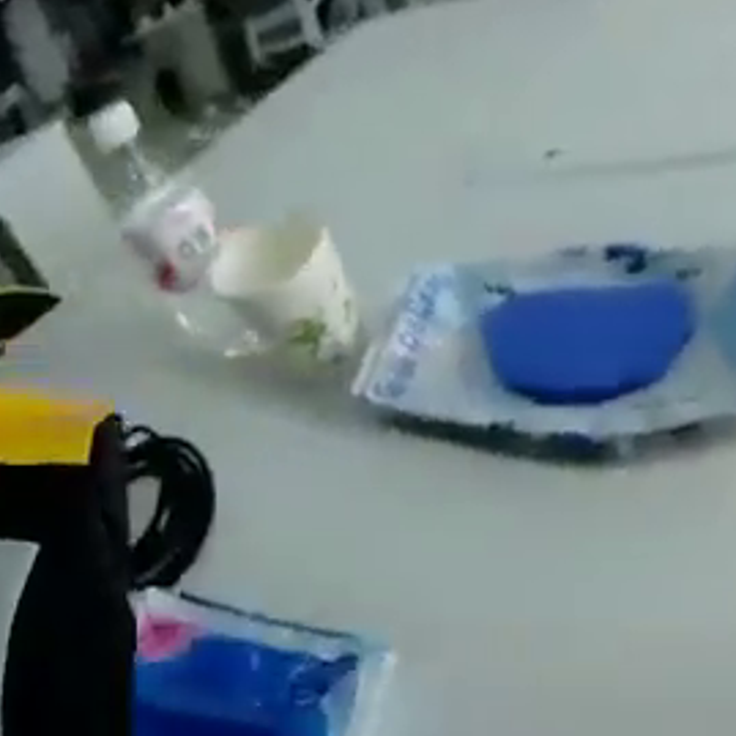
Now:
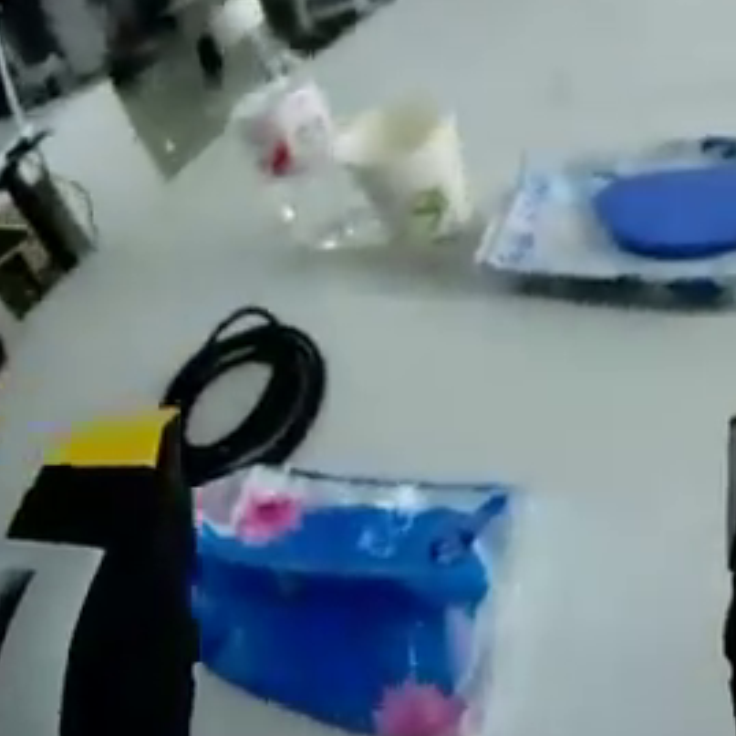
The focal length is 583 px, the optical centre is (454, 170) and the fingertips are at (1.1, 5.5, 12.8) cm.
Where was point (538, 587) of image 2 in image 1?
out of view
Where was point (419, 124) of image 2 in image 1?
[294, 248]
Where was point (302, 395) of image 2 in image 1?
[190, 517]
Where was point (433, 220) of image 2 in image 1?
[311, 348]
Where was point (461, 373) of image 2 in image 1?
[334, 514]
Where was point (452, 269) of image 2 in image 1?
[331, 397]
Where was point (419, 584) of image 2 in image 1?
[281, 732]
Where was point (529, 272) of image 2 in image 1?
[404, 411]
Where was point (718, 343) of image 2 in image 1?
[601, 499]
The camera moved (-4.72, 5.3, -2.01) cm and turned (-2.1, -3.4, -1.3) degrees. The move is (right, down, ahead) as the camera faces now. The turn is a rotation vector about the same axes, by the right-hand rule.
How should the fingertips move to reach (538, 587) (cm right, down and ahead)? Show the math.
In image 1: out of view, so can't triangulate
Depth ~ 15.7 cm
Right of the camera ~ 2.8 cm
Down from the camera ~ 14.0 cm
Offset = (right, down, depth) - fingertips = (2.8, 14.0, 15.7) - (1.1, 5.5, 12.8) = (1.7, 8.5, 2.9) cm
Between the fingers? no
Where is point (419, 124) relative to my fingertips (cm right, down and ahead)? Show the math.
In image 1: (294, 248)
Lens distortion: small
With the camera's turn undone = (294, 248) rotated by (2.1, 3.4, 1.3) degrees = (330, 222)
Disparity in y = 222 - 124 = 98 px
Pixels from centre = 222 - 170 = 52 px
Depth = (focal length * move down - pixels from centre * move ahead) / disparity = (583 * 5.3 - 52 * (-2.01)) / 98 = (3089.9 - (-104.52)) / 98 = 3194.42 / 98 = 32.6 cm
Right of the camera = (x - centre x) * depth / focal length = (419 - 454) * 32.6 / 583 = -2.0 cm
Down from the camera = (y - centre y) * depth / focal length = (124 - 170) * 32.6 / 583 = -2.6 cm
Offset = (right, down, depth) - fingertips = (-2.0, -2.6, 32.6) - (1.1, 5.5, 12.8) = (-3.1, -8.1, 19.8) cm
Between the fingers? no
